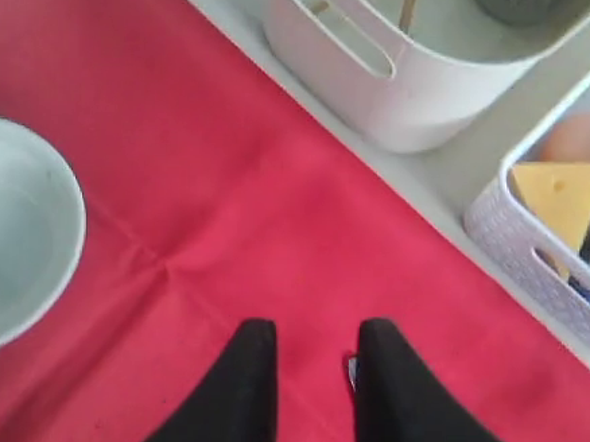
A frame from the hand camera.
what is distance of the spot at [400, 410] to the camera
8.7 cm.
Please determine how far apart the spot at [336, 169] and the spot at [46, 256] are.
17.4 cm.
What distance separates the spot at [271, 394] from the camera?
10.5 cm.
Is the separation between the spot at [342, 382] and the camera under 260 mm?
No.
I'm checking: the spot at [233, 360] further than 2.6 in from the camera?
Yes.
